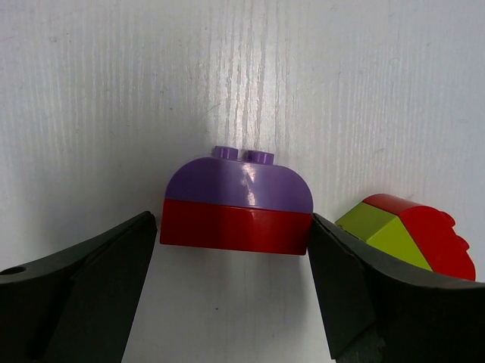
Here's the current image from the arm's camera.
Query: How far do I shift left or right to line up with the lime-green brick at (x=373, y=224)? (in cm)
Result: right by 6.9 cm
